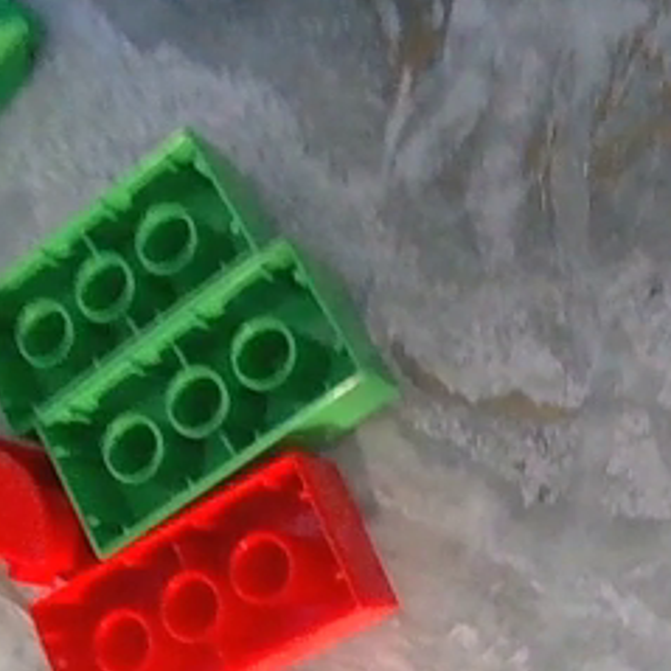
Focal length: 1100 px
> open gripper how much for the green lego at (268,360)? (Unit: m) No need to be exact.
~0.03 meters
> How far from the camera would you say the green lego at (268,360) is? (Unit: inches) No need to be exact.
~8 inches
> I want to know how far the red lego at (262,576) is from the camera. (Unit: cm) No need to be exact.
~20 centimeters
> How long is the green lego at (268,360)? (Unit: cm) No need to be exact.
~7 centimeters
